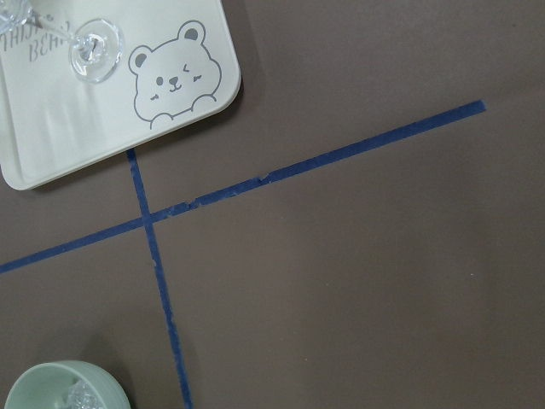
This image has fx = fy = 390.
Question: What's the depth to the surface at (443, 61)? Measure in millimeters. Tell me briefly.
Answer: Estimated at 319 mm.

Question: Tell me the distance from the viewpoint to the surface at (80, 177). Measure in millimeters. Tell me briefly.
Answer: 435 mm.

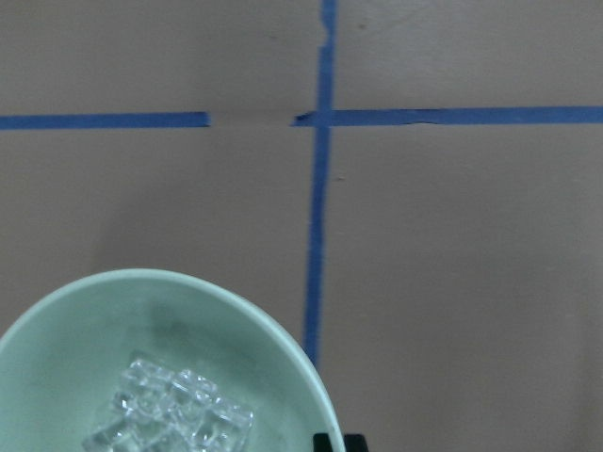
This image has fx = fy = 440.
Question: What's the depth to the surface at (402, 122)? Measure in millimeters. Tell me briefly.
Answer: Estimated at 261 mm.

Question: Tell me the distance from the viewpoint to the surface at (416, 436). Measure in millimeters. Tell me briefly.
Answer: 249 mm.

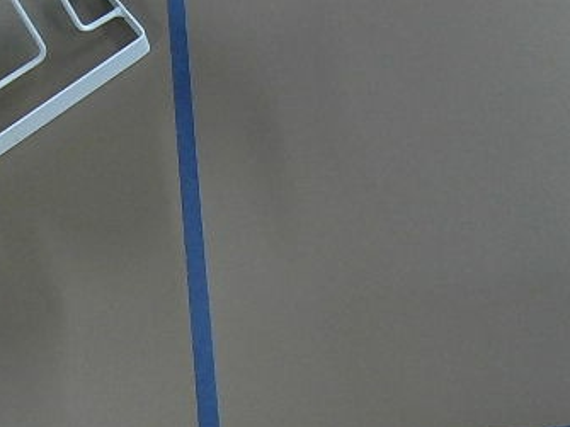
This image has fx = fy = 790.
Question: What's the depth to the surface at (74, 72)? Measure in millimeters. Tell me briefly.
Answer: Estimated at 444 mm.

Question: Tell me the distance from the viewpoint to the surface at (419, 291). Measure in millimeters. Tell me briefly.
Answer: 388 mm.

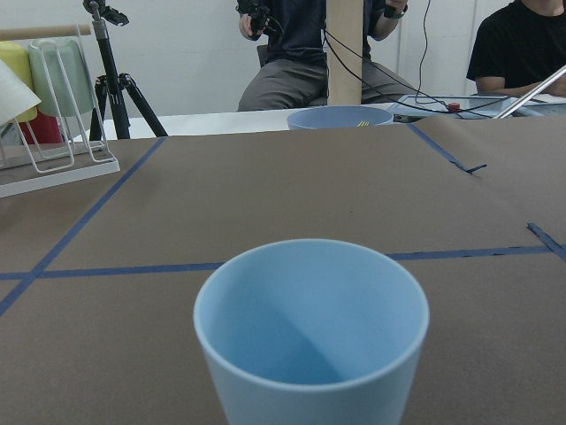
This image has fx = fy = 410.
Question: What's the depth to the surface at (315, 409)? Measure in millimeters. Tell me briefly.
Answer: Estimated at 114 mm.

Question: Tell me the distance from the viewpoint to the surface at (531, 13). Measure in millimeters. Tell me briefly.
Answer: 1493 mm.

